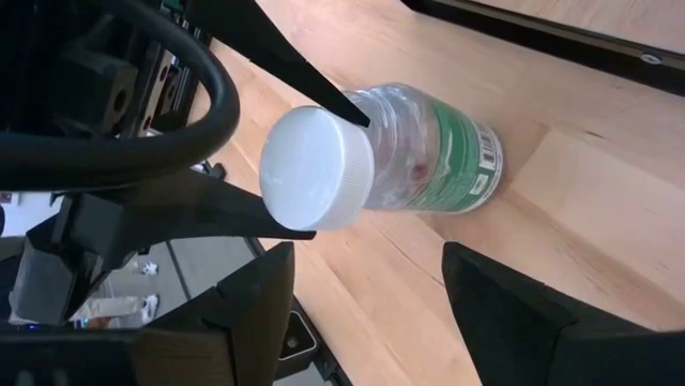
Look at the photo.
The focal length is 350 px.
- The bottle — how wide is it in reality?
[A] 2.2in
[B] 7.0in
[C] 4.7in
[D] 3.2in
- [A] 2.2in
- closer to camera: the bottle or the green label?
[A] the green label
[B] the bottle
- [B] the bottle
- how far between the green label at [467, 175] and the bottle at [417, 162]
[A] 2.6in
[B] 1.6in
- [B] 1.6in
